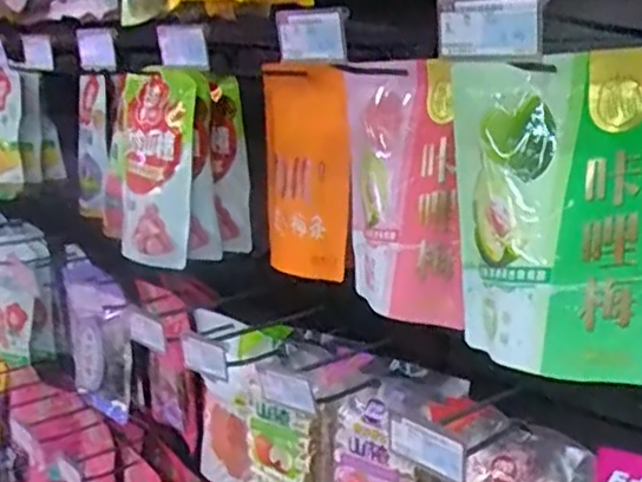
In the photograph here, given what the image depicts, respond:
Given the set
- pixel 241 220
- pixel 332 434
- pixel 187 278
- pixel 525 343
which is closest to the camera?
pixel 525 343

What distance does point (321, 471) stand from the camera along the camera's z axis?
0.875 meters

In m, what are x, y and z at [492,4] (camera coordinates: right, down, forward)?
(0.113, -0.155, 0.476)

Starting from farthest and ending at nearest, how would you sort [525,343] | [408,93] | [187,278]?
1. [187,278]
2. [408,93]
3. [525,343]

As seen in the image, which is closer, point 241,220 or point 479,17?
point 479,17

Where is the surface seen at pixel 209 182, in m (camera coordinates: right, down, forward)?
(-0.145, -0.076, 0.961)

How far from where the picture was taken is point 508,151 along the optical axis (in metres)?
0.580

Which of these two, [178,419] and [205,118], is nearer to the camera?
[205,118]

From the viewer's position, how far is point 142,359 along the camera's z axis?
4.034 feet

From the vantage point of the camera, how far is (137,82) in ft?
2.913

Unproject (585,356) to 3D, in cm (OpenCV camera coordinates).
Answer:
(20.2, 8.8, 55.0)

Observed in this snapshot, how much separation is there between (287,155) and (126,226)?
9.65 inches

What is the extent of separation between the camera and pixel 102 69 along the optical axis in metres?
1.036

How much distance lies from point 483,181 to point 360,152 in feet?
0.602

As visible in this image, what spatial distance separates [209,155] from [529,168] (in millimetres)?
487

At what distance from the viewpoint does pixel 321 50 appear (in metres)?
0.624

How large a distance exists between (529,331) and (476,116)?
0.180 meters

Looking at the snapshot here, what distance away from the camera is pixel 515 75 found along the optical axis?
56.7cm

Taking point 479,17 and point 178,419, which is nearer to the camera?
point 479,17

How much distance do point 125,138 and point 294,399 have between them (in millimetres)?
452

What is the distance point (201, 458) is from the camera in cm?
104.9

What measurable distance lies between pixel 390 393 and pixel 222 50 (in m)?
0.450

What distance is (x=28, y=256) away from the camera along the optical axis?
1.391 metres
